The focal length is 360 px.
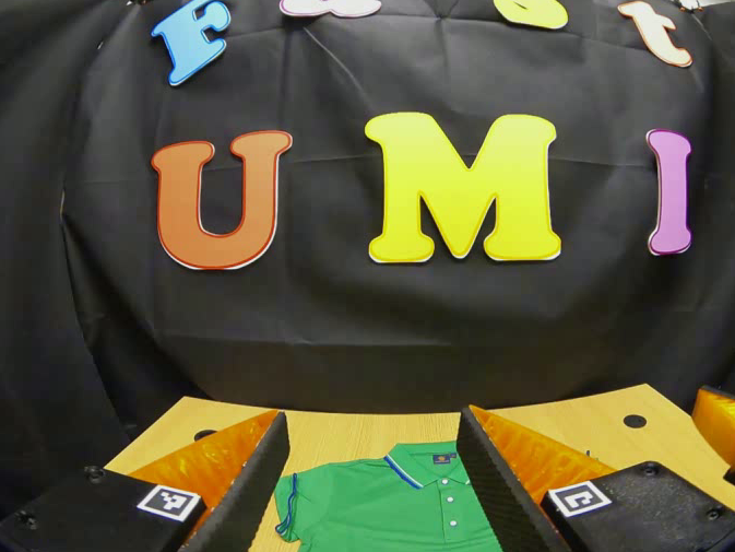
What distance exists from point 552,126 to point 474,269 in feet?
1.106

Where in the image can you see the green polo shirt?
(392, 547)

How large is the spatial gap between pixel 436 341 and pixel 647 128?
25.97 inches

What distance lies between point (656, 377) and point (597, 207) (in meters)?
0.464

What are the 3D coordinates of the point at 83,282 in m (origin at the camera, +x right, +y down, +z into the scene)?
(-0.603, 0.017, 0.559)

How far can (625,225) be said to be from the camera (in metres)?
0.516

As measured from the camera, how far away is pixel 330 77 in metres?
0.554

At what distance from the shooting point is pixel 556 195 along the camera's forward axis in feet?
1.738

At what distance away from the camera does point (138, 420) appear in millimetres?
640

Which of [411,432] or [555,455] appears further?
[411,432]

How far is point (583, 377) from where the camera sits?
580mm

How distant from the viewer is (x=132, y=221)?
579 mm

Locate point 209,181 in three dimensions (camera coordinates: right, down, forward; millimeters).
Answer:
(-296, -198, 583)

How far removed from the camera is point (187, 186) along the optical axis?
1.914 ft

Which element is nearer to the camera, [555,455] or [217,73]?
[555,455]

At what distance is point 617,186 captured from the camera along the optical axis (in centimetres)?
50.7

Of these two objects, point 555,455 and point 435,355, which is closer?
point 555,455

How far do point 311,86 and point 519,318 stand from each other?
612mm
